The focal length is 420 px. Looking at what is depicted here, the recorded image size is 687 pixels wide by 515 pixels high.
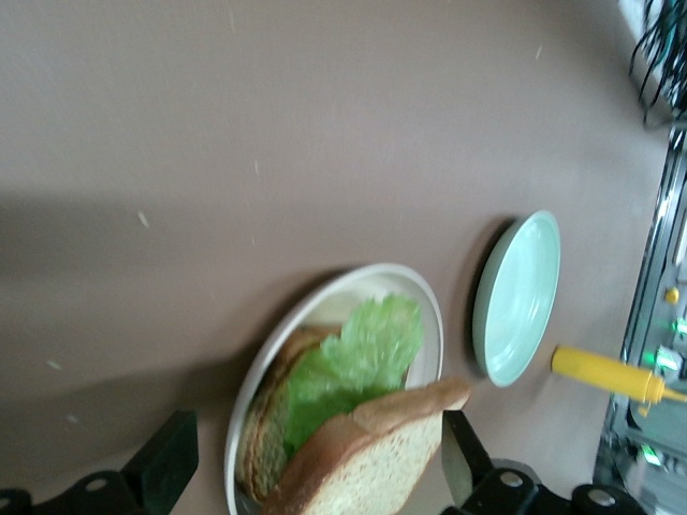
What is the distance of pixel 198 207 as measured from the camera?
0.651 feet

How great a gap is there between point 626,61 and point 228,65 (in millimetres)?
742

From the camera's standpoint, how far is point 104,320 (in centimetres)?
17.8

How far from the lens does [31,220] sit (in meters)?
0.152

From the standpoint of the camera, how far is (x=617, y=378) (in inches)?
25.27

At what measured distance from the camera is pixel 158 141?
17.9 centimetres

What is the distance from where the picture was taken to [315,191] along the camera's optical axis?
0.249 metres

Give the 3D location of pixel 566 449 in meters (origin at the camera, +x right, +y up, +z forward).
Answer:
(0.511, -0.436, 0.962)

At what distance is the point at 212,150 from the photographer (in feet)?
0.648

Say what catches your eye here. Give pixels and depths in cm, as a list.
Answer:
- lettuce [360, 359]: 24.9 cm
- top slice [376, 461]: 21.2 cm
- plate [423, 294]: 32.0 cm

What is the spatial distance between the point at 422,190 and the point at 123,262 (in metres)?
0.224

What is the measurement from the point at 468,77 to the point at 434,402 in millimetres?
262

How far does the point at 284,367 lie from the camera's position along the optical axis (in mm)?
225

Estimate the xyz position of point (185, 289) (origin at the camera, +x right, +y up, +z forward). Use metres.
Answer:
(-0.079, -0.013, 0.202)

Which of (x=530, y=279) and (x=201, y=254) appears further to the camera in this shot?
(x=530, y=279)

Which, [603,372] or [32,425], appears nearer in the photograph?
[32,425]

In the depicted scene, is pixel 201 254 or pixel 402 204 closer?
pixel 201 254

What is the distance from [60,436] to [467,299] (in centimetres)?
35.2
